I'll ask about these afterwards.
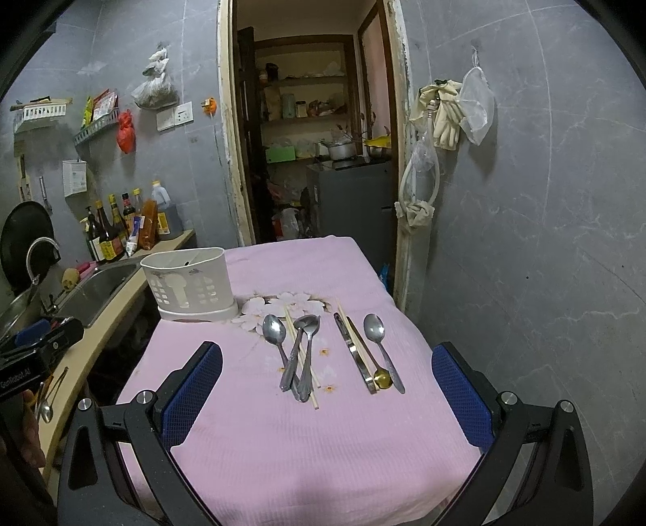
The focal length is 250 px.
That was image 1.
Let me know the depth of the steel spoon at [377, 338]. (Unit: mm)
362 mm
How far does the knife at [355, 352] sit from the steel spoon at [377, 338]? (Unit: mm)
42 mm
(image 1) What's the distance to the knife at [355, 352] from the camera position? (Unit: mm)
348 mm
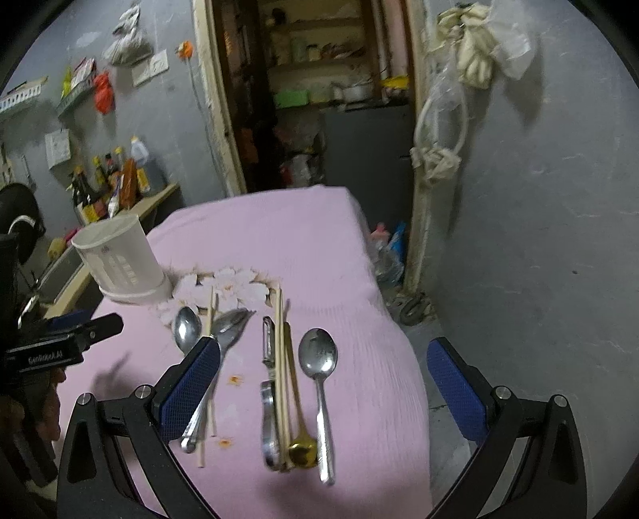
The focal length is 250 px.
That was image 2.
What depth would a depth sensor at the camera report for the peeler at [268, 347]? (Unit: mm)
229 mm
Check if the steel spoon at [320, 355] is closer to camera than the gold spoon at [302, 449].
Nope
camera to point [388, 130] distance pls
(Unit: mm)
1016 mm
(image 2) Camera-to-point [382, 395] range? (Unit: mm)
193 mm
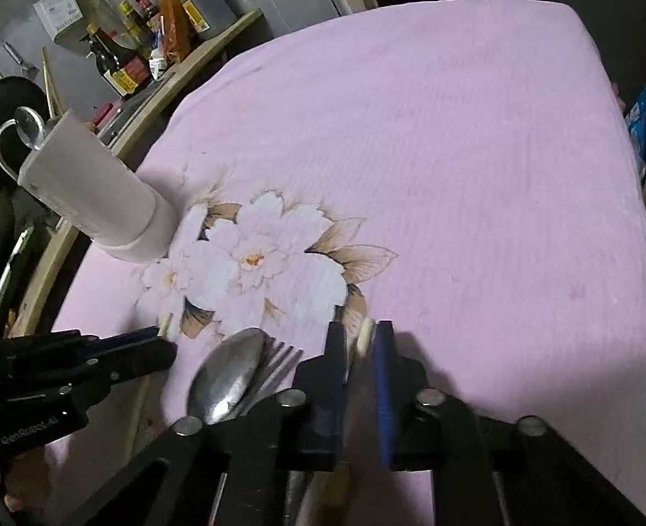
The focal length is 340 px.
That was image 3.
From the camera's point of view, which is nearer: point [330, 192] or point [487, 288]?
Point [487, 288]
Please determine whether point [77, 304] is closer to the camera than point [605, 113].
Nope
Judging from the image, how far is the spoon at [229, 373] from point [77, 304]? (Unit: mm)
260 mm
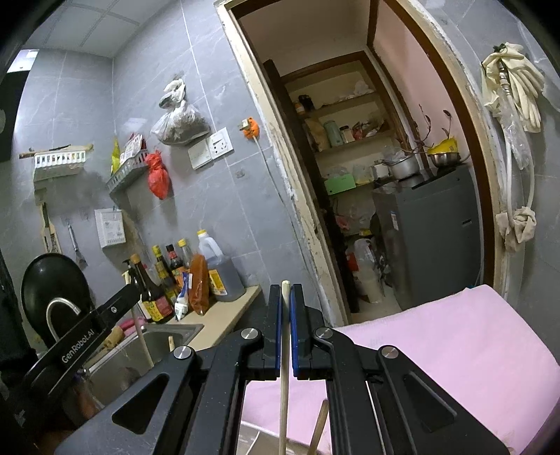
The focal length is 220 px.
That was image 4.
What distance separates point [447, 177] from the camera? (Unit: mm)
785 mm
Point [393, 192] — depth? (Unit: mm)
931 mm
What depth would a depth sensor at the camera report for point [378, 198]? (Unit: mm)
1203 mm
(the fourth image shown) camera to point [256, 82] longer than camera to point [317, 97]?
Nope
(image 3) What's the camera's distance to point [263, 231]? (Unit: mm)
191 mm
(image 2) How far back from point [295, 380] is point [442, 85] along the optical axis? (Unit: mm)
262 mm
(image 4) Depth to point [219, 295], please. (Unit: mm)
688 mm
